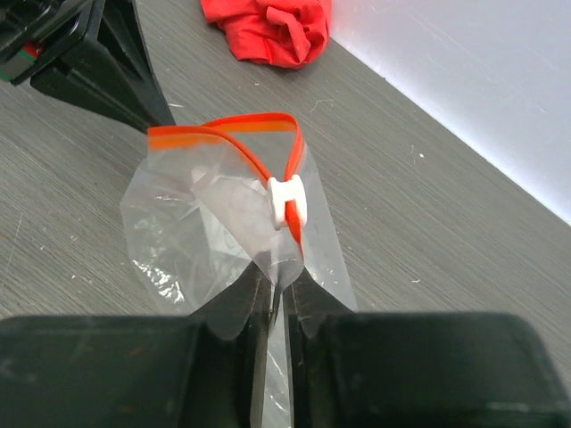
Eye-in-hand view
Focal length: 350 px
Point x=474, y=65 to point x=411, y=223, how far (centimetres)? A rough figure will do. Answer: 29 cm
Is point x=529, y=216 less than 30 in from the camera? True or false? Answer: true
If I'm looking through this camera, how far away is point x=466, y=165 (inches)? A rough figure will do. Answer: 22 in
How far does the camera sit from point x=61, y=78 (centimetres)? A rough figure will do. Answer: 18 cm
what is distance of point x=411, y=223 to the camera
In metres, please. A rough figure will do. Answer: 0.44 m
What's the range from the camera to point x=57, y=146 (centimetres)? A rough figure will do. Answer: 32 cm
